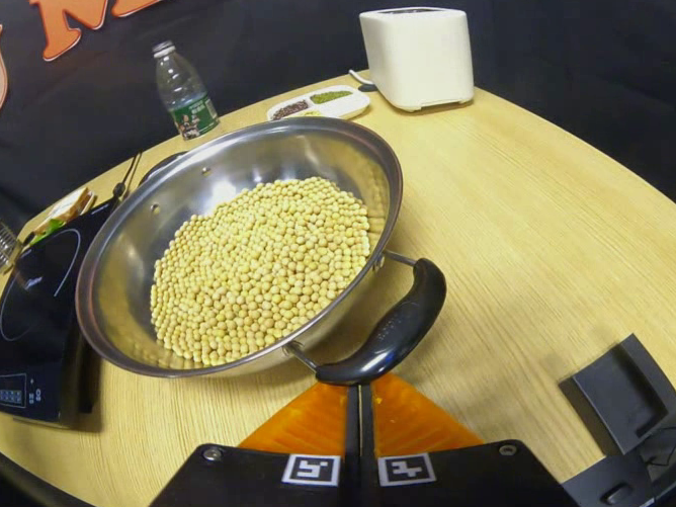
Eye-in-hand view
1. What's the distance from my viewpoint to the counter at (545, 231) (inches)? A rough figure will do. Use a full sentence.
The image puts the counter at (545, 231) at a depth of 8 inches.
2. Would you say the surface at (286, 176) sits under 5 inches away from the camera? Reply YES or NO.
NO.
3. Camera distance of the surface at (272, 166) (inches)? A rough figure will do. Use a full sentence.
The camera sees the surface at (272, 166) at a depth of 12 inches.
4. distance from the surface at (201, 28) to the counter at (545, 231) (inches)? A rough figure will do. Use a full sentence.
Measured point to point, the surface at (201, 28) and the counter at (545, 231) are 30 inches apart.
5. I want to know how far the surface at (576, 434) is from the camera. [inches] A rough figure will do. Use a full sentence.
The image puts the surface at (576, 434) at a depth of 4 inches.
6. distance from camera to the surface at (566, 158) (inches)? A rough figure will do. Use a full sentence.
The estimated depth of the surface at (566, 158) from the camera is 10 inches.
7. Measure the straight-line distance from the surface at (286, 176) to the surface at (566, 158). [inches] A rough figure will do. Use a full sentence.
The surface at (286, 176) and the surface at (566, 158) are 11 inches apart.
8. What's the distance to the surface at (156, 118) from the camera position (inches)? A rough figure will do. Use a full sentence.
The camera's distance to the surface at (156, 118) comes out to 24 inches.
